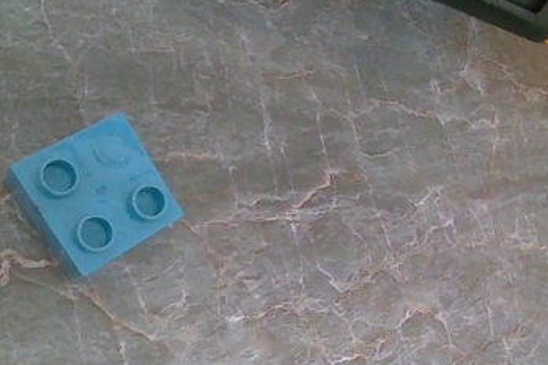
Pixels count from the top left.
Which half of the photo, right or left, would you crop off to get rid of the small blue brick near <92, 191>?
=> left
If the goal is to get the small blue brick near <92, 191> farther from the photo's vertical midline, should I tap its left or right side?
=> right
